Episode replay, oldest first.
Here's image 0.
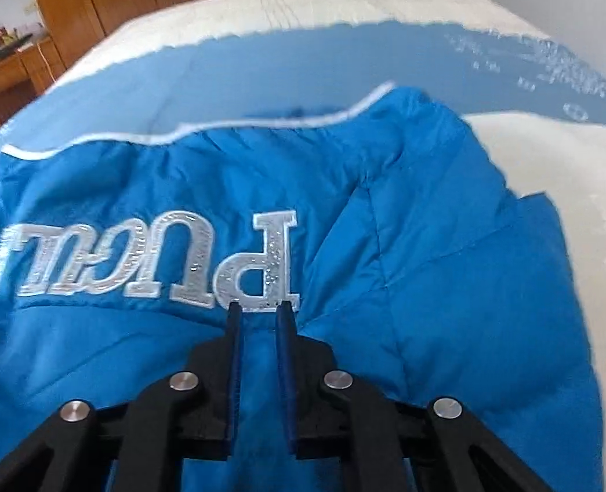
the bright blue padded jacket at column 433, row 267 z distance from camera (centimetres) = 14
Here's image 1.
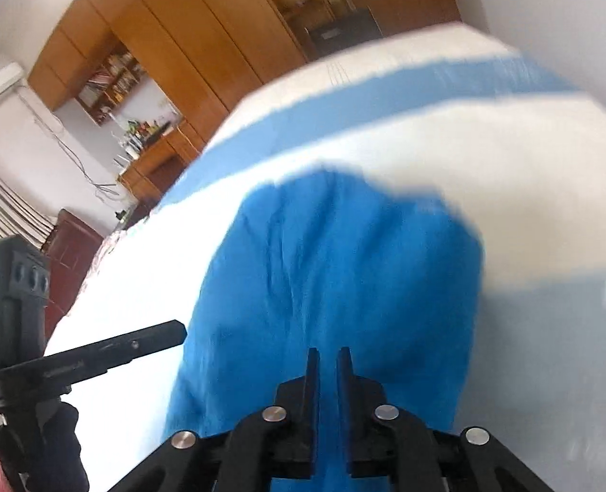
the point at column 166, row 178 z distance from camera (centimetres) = 269
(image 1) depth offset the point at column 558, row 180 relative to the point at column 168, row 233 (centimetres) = -37
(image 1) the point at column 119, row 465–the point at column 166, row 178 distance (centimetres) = 287
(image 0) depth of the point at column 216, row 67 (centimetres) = 40
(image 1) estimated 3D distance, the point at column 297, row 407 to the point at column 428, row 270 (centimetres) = 10
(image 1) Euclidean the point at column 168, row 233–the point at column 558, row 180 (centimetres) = 67
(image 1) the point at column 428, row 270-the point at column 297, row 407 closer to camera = point at column 297, row 407
